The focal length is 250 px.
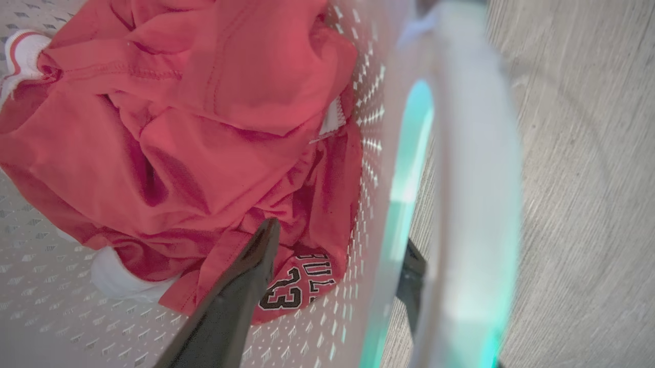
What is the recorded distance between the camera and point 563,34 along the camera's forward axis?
167 millimetres

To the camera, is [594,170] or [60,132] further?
[594,170]

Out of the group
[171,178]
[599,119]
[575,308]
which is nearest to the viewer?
[171,178]

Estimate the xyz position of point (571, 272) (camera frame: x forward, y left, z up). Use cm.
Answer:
(20.2, -20.8, -7.7)

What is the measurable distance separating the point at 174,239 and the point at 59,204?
0.086 meters

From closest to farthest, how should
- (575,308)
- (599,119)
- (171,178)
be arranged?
(171,178) < (599,119) < (575,308)

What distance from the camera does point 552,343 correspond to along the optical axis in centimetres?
21.7

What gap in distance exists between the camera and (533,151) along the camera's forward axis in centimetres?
18.5

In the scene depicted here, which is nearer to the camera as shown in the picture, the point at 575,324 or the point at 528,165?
the point at 528,165

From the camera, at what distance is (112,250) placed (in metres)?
0.167

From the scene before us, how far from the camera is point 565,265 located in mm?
202

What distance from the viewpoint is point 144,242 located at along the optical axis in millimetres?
170

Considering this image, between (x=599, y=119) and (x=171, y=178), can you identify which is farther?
(x=599, y=119)

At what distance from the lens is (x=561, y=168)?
187 mm

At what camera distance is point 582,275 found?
0.202 m

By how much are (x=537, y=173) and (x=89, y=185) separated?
0.307 metres

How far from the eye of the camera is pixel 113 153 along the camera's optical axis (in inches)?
5.32

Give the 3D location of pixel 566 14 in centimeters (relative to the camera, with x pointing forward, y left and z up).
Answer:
(16.3, -16.7, 11.7)

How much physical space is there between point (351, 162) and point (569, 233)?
0.644 ft

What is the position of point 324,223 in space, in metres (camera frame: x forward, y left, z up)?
(0.150, 0.000, -0.025)

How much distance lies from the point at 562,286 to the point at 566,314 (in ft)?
0.098

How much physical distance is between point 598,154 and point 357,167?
0.193 m

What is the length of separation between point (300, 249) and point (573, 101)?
0.223m
